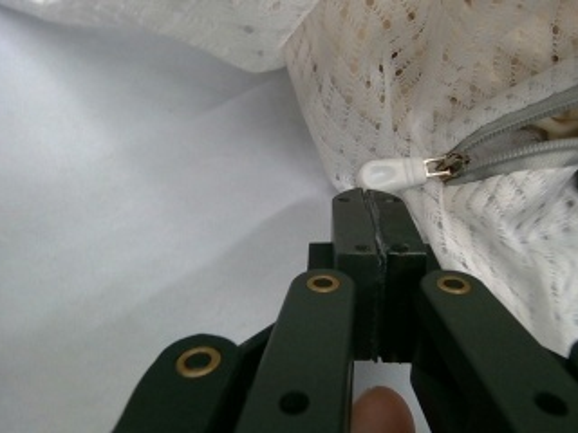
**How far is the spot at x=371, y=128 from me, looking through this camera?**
4.6 inches.

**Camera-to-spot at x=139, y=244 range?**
4.5 inches.

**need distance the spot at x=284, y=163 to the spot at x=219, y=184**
0.8 inches.

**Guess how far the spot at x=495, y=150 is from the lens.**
4.6 inches.

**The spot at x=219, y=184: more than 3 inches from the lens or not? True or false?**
True.

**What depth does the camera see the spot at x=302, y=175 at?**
4.9 inches.

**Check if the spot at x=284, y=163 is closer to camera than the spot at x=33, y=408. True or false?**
False.

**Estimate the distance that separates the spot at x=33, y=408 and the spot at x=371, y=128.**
4.4 inches.

